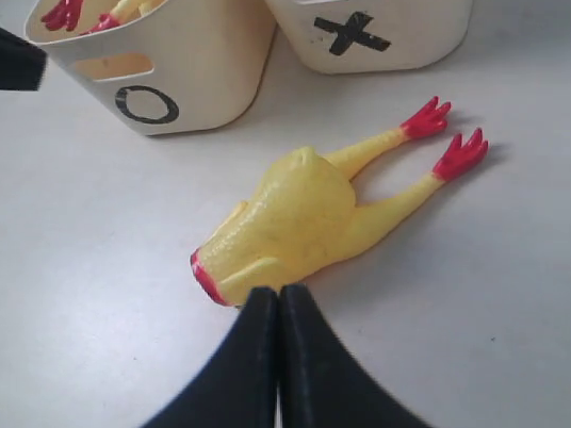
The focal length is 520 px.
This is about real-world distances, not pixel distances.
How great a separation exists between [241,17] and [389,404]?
440mm

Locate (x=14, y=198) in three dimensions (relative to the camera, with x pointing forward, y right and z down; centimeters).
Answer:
(57.9, -29.9, -1.7)

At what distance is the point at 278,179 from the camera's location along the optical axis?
34.8 centimetres

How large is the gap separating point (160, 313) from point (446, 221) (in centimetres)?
22.9

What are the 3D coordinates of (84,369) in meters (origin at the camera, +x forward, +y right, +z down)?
(0.423, -0.158, 0.123)

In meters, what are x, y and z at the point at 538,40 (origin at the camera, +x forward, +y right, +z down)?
(0.411, 0.198, -0.136)

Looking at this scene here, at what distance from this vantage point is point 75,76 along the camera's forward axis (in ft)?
1.501

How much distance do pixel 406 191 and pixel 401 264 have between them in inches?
2.08

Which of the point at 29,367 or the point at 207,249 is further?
the point at 29,367

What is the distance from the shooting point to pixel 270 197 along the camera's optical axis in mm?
347

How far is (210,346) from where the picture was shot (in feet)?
1.272

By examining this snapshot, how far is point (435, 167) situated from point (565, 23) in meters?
0.165

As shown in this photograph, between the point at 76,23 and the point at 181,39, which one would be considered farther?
the point at 76,23

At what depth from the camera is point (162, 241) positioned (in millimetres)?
459

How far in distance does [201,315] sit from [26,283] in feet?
0.673

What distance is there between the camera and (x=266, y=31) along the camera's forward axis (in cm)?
51.3

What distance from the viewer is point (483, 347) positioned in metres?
0.317

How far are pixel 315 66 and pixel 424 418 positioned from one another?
0.990 feet

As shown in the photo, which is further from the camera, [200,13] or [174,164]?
[174,164]

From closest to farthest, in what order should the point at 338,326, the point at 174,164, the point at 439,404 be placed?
the point at 439,404 → the point at 338,326 → the point at 174,164

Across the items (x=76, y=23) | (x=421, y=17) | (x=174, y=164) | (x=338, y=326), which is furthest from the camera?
(x=174, y=164)

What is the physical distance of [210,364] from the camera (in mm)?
85

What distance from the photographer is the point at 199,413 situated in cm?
7.1
